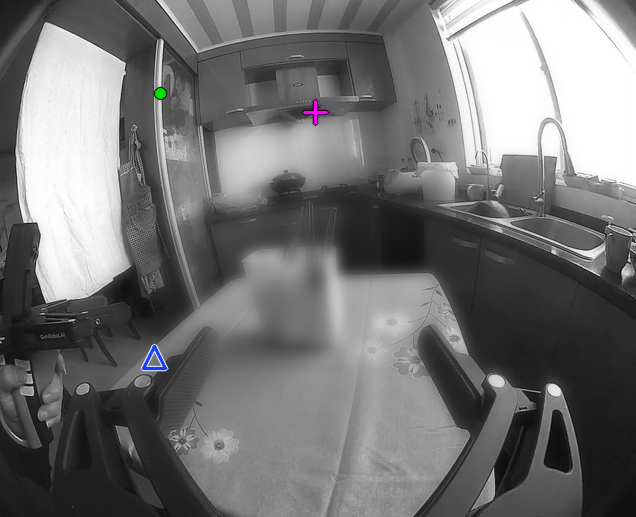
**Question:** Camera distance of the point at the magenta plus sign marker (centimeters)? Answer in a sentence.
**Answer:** The range from the camera to the point at the magenta plus sign marker is 192.6 centimetres.

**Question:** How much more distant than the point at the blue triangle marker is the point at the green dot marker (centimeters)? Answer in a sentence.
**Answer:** Relative to the camera, the point at the green dot marker is deeper than the point at the blue triangle marker by 58.0 centimetres.

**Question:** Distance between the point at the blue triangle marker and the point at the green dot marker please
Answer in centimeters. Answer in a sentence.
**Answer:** In the real scene, the point at the blue triangle marker and the point at the green dot marker are separated by 145.8 centimetres, point to point.

